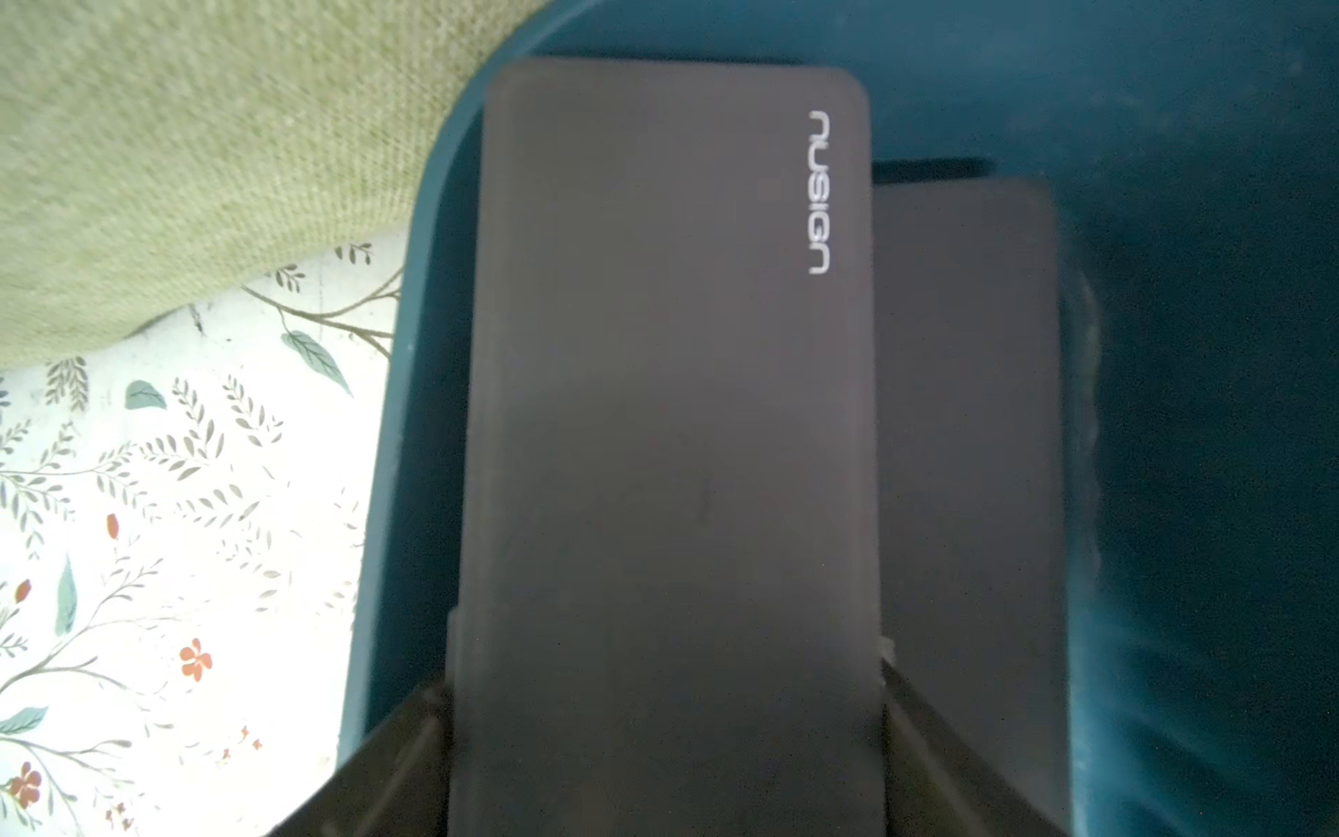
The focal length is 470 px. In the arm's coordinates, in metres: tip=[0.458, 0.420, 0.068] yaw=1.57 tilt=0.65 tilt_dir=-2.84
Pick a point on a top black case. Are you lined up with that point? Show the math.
Top black case: pixel (667, 435)
Going straight down, the gripper lands at: (701, 615)
Gap right in the picture ~ 0.004 m
Gap up in the picture ~ 0.043 m
Picture right, in the arm's axes = (cos(yaw), sin(yaw)) = (cos(1.57), sin(1.57)) = (0.001, 1.000)
Picture up, in the arm's axes = (-sin(yaw), cos(yaw)) = (-1.000, 0.001)
Move = gap right * picture right + gap up * picture up = 0.004 * (0.001, 1.000) + 0.043 * (-1.000, 0.001) = (-0.043, 0.004) m
Target = tip + move = (0.458, 0.420) + (-0.043, 0.004) = (0.415, 0.424) m
Distance to move = sqrt((-0.043)**2 + 0.004**2) = 0.043 m
Lined up (within 0.02 m)? 0.043 >= 0.02, so no
